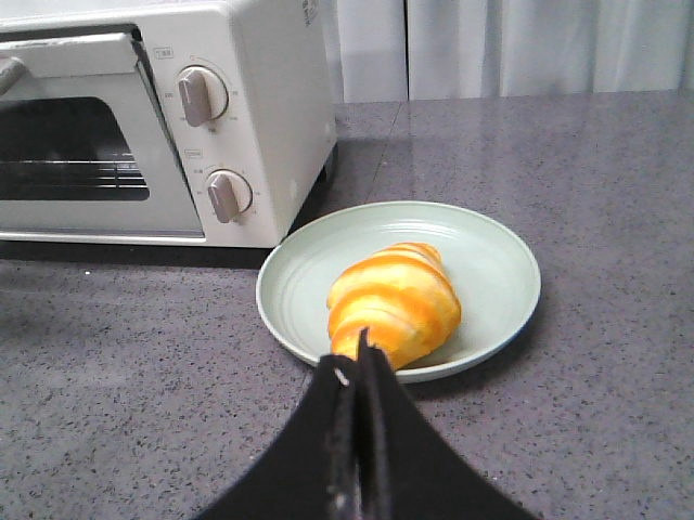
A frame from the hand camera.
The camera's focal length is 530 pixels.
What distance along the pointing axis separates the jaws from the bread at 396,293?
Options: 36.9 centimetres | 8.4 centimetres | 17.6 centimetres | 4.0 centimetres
17.6 centimetres
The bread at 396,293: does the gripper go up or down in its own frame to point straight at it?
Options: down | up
down
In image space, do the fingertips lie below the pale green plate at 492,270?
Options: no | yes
yes
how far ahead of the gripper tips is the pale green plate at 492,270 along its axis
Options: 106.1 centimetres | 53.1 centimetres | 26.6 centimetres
26.6 centimetres
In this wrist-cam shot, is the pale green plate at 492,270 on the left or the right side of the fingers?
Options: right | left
right
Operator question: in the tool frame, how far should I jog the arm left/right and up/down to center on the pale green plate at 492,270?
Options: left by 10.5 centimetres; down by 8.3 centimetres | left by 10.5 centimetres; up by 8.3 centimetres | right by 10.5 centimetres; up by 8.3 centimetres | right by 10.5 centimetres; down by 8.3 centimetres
right by 10.5 centimetres; down by 8.3 centimetres
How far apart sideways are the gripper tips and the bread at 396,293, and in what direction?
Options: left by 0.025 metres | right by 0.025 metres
right by 0.025 metres
